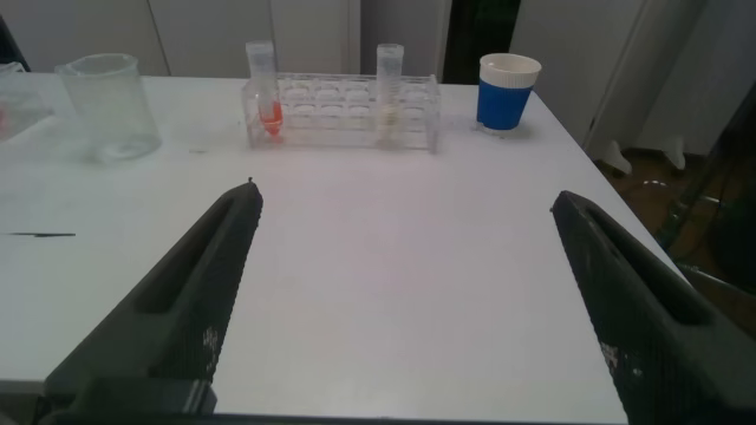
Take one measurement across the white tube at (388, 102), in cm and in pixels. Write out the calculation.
Actual size ≈ 12.1 cm
Endpoints: (387, 148), (390, 44)
Size in pixels = sqrt((390 - 387)^2 + (148 - 44)^2) = 104 px
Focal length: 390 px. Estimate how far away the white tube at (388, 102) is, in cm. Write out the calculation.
Distance = focal length * actual size / size in pixels = 390 * 12.1 / 104 = 45.4 cm
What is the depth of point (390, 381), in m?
0.255
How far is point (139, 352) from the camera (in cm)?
6.7
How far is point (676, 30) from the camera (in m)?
1.471
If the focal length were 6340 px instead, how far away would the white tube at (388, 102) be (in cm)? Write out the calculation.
Distance = focal length * actual size / size in pixels = 6340 * 12.1 / 104 = 737.6 cm
